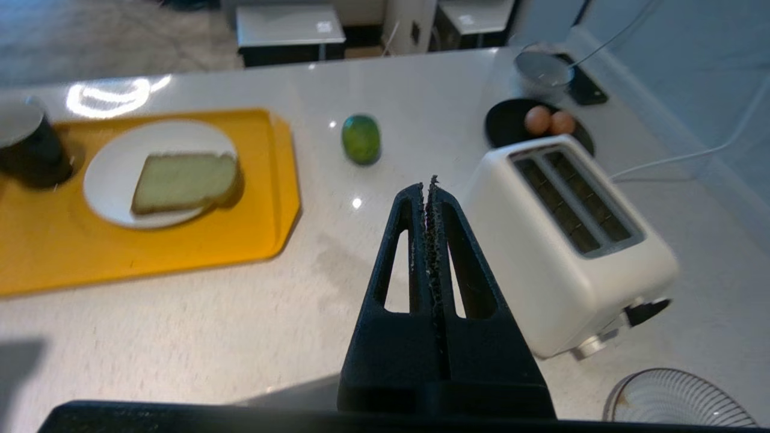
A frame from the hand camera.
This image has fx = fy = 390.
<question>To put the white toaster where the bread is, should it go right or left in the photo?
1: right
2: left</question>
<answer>2</answer>
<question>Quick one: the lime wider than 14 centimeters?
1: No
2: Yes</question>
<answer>1</answer>
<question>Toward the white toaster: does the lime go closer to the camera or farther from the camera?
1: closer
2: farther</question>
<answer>1</answer>
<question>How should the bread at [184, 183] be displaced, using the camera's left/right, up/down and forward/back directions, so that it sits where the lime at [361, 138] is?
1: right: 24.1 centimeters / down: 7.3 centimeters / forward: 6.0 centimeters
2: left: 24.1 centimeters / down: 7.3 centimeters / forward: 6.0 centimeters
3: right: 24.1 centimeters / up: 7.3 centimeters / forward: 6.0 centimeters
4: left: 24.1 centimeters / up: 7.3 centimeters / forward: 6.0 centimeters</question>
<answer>3</answer>
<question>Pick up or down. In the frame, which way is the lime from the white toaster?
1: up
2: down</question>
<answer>1</answer>
